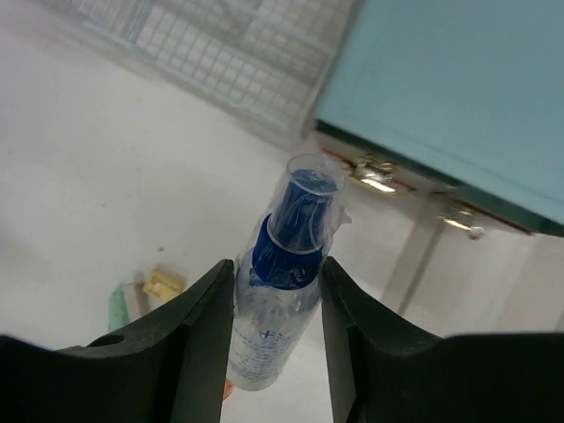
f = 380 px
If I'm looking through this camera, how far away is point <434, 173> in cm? around 19.3 cm
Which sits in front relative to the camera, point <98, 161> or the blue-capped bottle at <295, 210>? the blue-capped bottle at <295, 210>
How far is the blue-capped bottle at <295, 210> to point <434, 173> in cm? around 10.8 cm
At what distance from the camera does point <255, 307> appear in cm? around 13.4 cm
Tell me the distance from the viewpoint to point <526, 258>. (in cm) around 32.0 cm
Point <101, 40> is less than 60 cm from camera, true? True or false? true
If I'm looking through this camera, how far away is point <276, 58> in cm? around 34.1 cm
